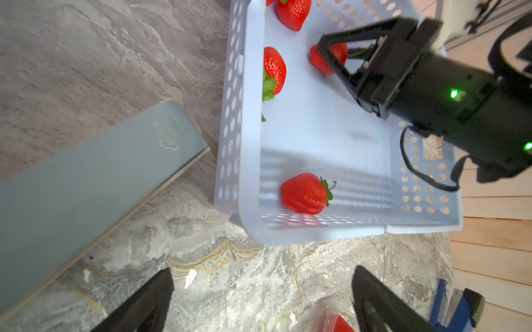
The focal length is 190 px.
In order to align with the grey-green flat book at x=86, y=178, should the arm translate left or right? Left!
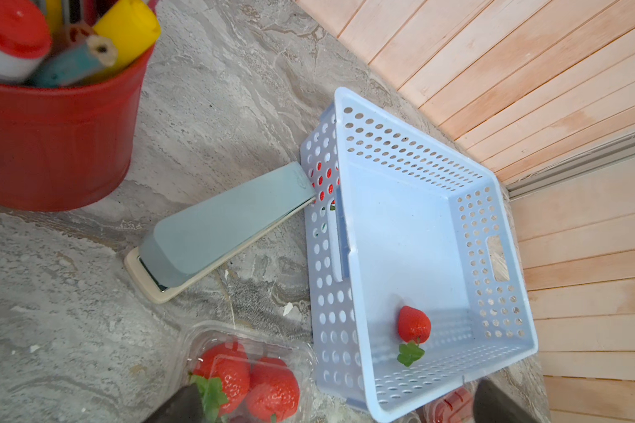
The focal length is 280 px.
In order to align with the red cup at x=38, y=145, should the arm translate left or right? Left!
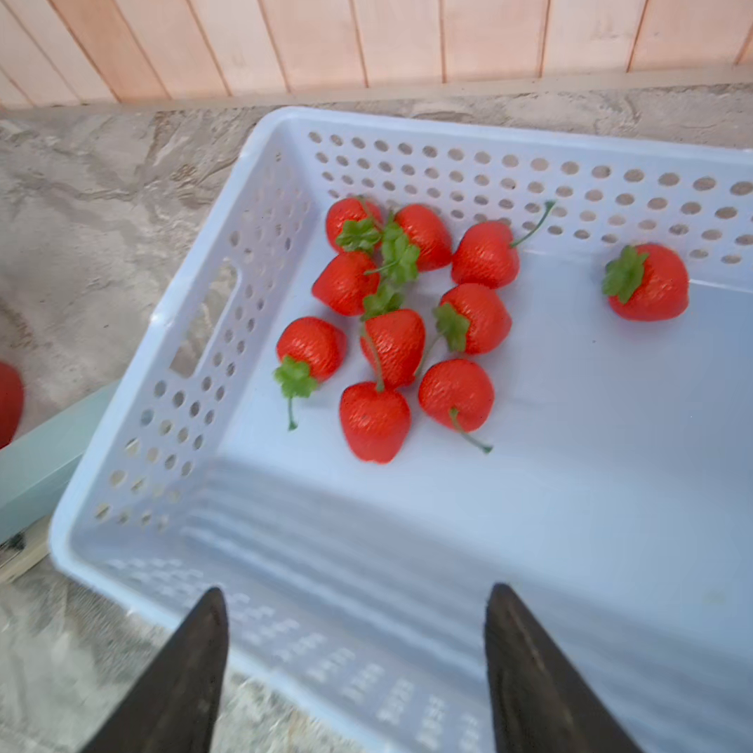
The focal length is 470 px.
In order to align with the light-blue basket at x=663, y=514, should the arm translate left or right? Right!
